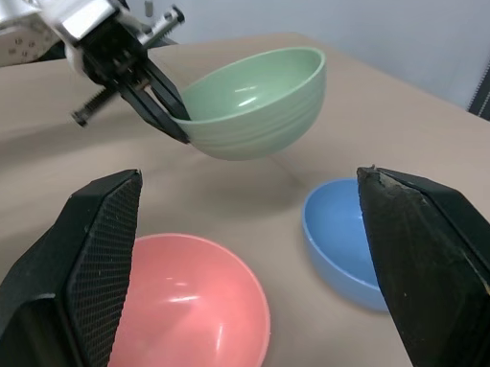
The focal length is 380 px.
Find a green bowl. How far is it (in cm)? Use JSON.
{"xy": [280, 98], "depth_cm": 26.9}
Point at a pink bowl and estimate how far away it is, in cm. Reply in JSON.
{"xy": [195, 313], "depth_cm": 28.3}
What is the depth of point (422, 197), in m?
0.073
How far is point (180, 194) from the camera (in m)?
0.396
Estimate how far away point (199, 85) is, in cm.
38.0
